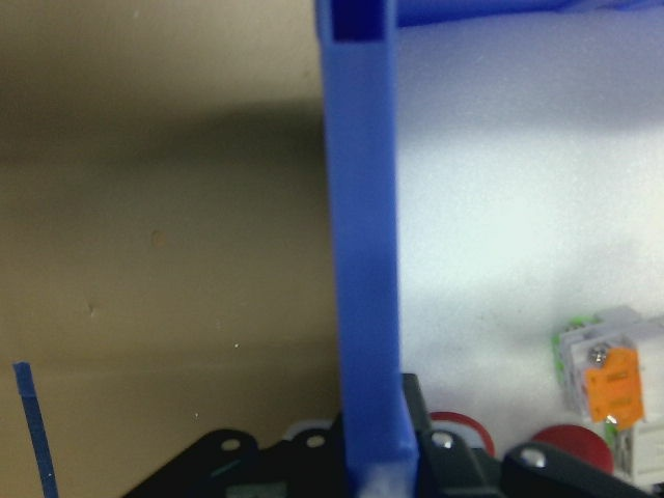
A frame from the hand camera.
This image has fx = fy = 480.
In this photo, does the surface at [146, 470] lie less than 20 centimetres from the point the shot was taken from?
No

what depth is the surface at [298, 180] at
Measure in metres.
Approx. 0.261 metres

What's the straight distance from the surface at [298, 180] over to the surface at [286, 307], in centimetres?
Approx. 7.4 centimetres

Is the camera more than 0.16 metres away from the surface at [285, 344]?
Yes

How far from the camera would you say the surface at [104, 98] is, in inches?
Approx. 9.9 inches

